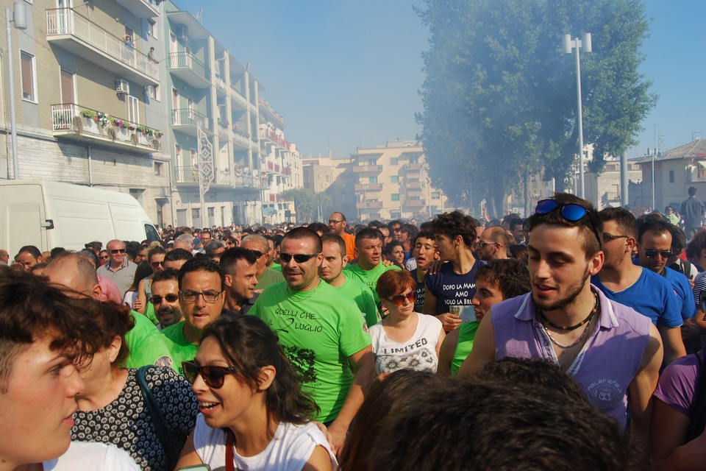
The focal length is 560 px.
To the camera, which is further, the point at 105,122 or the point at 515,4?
the point at 515,4

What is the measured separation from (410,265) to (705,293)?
5862mm

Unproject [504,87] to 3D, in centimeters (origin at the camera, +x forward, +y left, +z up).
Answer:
(2712, -732, 710)

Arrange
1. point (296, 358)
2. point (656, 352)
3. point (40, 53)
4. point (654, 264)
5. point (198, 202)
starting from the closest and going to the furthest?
point (656, 352)
point (296, 358)
point (654, 264)
point (40, 53)
point (198, 202)

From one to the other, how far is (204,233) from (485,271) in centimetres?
1340

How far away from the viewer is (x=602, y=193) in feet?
262

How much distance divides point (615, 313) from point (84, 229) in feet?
37.6

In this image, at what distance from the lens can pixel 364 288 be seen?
17.6 feet

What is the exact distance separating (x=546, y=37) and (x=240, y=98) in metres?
29.4

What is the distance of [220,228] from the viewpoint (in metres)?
28.7

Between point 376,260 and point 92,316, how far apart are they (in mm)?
4778

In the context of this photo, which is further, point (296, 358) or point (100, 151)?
point (100, 151)

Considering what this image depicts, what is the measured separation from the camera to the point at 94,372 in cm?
230

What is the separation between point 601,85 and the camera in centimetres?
2578

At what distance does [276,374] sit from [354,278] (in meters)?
3.64

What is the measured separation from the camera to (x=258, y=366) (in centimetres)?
239

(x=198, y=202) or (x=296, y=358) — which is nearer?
(x=296, y=358)

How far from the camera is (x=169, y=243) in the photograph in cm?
1162

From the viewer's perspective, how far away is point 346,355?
363 centimetres

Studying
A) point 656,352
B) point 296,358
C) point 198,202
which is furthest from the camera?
point 198,202

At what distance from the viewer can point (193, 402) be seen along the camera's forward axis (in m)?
2.61

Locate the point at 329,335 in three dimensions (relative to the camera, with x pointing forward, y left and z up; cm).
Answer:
(364, 15, -64)

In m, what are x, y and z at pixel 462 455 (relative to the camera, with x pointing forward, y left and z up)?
(0.88, -0.17, -0.34)
